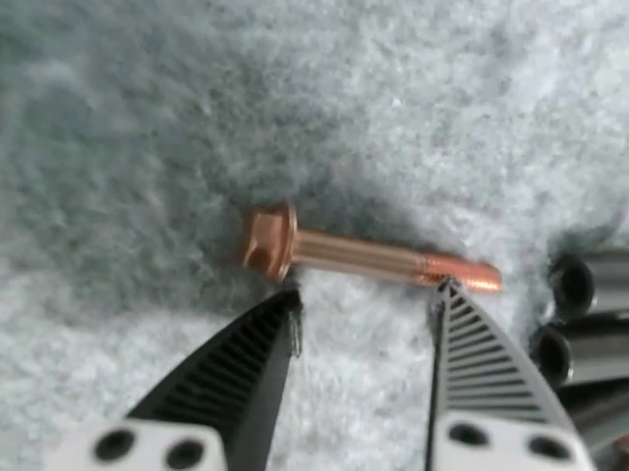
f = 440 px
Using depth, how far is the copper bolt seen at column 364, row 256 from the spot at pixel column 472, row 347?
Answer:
3.7 centimeters.
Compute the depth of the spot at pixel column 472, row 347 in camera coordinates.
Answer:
9.9 centimeters.
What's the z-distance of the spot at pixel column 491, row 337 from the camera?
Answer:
10.3 centimeters.
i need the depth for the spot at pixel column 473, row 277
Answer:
13.2 centimeters.
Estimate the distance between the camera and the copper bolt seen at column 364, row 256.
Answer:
12.1 centimeters.
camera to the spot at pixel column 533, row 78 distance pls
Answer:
12.9 centimeters.
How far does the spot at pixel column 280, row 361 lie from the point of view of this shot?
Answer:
11.3 centimeters.
